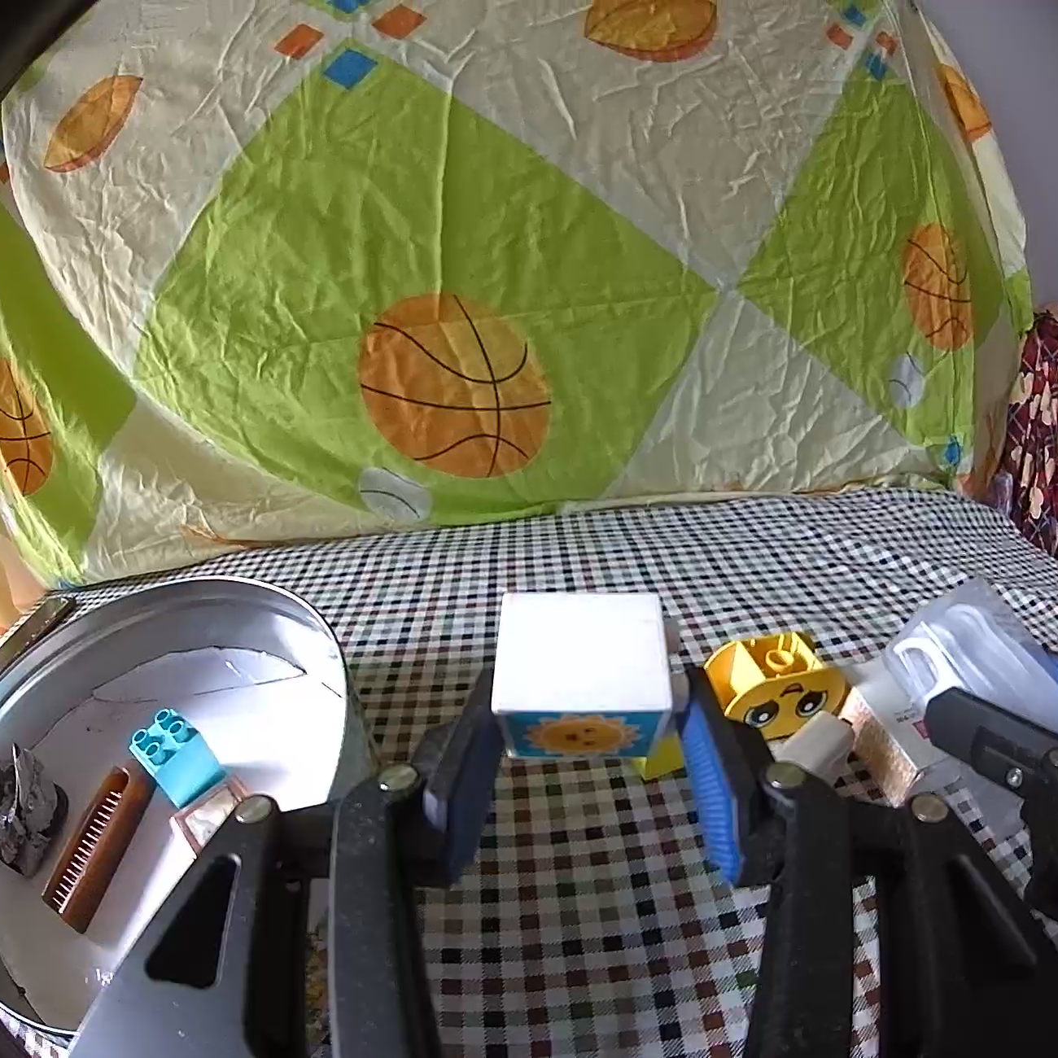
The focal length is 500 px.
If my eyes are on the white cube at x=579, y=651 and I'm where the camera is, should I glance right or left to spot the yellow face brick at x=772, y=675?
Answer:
Right.
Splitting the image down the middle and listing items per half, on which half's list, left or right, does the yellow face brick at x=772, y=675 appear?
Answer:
Right.
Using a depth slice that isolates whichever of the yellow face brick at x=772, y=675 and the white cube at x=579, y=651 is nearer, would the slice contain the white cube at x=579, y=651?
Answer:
Yes.
